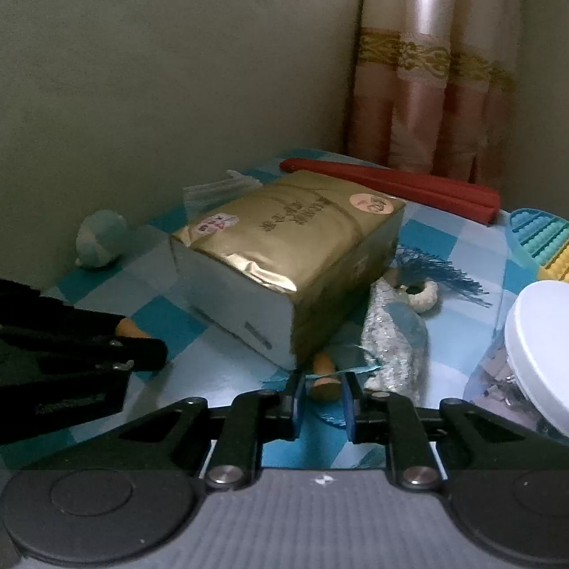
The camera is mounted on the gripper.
> For the gold tissue pack seen at [287, 248] to have a larger x coordinate than the silver pouch seen at [396, 340], which way must the x-axis increase across the image: right or left? Answer in JSON.
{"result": "left"}
> Should the operator aim the camera further left or right to push the silver pouch seen at [396, 340] out of the frame sooner? Answer in JSON.
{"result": "left"}
